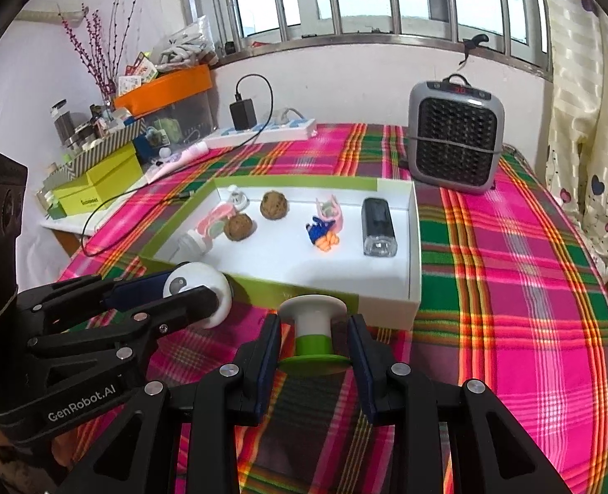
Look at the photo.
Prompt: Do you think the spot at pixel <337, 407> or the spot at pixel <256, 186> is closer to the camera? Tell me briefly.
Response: It's the spot at pixel <337, 407>.

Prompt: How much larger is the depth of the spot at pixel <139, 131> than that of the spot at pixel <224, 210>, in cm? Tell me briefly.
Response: 17.7 centimeters more distance.

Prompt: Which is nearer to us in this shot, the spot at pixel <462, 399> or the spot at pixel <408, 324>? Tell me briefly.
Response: The spot at pixel <462, 399> is nearer.

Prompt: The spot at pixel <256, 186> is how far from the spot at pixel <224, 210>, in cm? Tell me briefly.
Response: That's roughly 4.6 centimeters.

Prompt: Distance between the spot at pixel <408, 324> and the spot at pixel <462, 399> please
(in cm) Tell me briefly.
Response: Close to 9.5 centimeters.

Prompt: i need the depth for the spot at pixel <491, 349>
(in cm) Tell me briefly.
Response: 13.2 centimeters or so.

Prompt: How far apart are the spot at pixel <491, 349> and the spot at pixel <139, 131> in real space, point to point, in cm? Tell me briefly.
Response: Roughly 69.9 centimeters.

